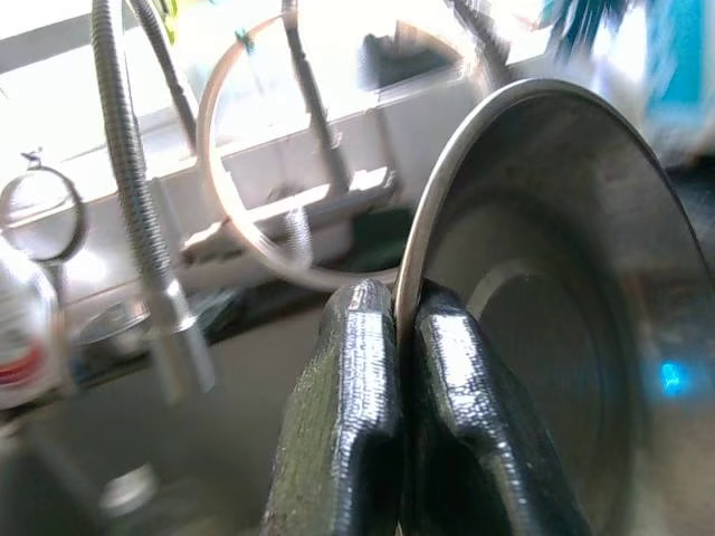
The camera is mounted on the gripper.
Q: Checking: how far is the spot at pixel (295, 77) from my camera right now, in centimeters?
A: 34.6 cm.
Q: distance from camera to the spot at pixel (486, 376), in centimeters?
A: 6.4 cm.
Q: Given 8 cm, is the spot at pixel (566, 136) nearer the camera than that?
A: No.
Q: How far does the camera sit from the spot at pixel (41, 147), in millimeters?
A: 381 mm.
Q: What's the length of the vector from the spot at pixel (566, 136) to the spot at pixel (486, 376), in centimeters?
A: 12.0 cm.
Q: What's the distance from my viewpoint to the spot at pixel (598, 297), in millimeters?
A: 186 mm.
